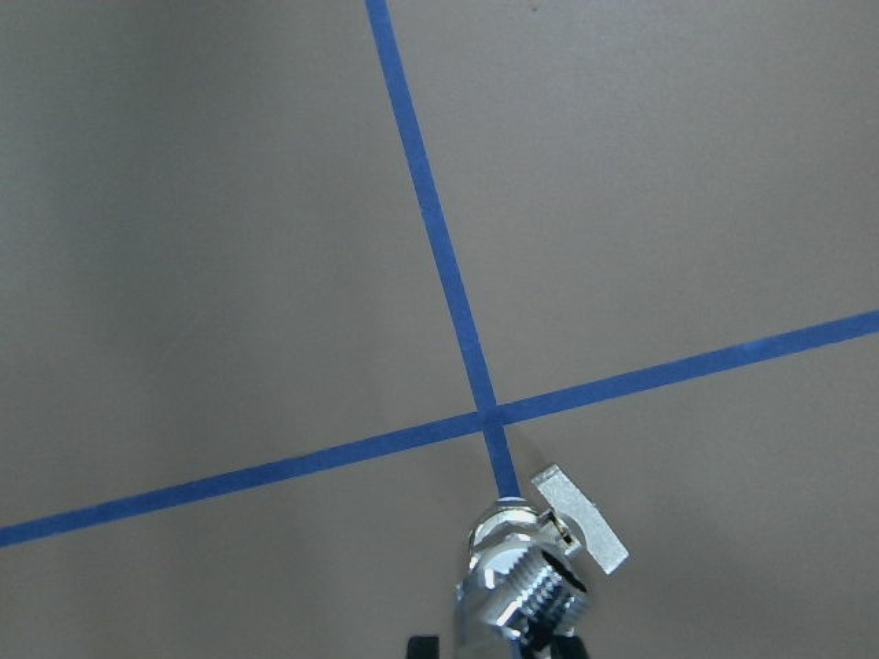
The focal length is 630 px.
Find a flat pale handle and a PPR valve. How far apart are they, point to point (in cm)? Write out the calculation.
Flat pale handle: at (581, 519), depth ≈ 25.4 cm
PPR valve: at (529, 584), depth ≈ 17.0 cm
Offset across the image ≈ 3.4 cm
Depth offset = 25.4 − 17.0 = 8.4 cm
Distance = √(offset across the image² + depth offset²) = √(3.4² + 8.4²) = 9.1 cm
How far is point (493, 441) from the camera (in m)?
0.31
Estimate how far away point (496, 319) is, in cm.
30.7
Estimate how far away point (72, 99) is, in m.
0.33
